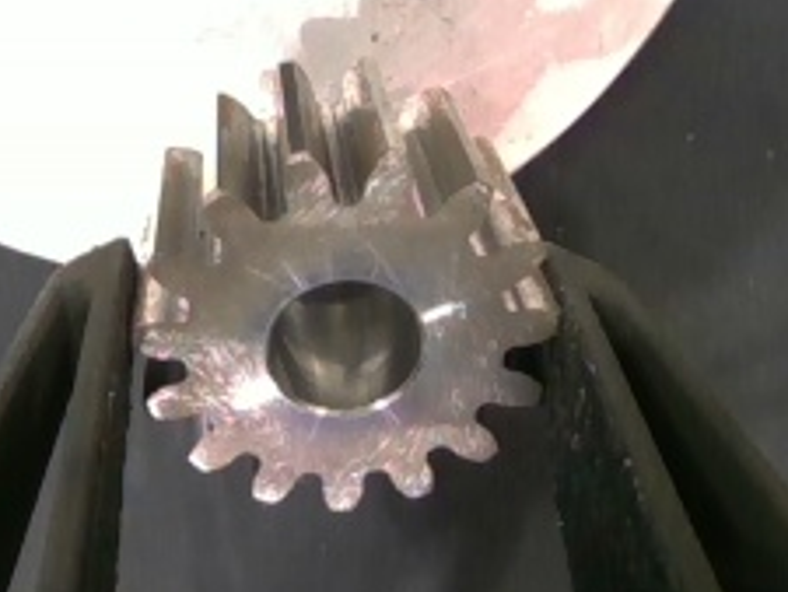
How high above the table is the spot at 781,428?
~0.0 inches

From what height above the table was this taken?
~6.1 inches

